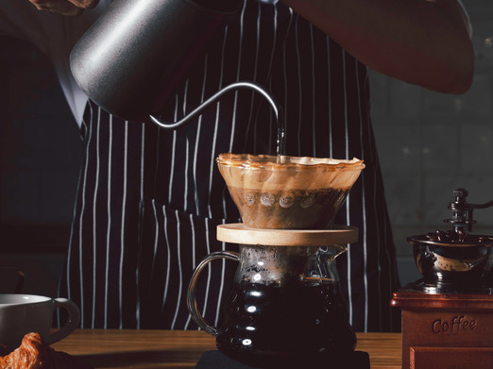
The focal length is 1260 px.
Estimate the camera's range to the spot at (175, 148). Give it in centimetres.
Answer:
Its depth is about 138.6 cm.
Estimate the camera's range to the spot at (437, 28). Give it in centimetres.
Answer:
Its depth is about 129.1 cm.
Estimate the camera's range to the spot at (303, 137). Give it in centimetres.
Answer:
Its depth is about 141.0 cm.
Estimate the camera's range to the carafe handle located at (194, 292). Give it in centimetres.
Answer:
Its depth is about 103.0 cm.
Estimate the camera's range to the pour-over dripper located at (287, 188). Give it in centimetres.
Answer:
Its depth is about 96.8 cm.
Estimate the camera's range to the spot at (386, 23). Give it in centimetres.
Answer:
Its depth is about 124.9 cm.
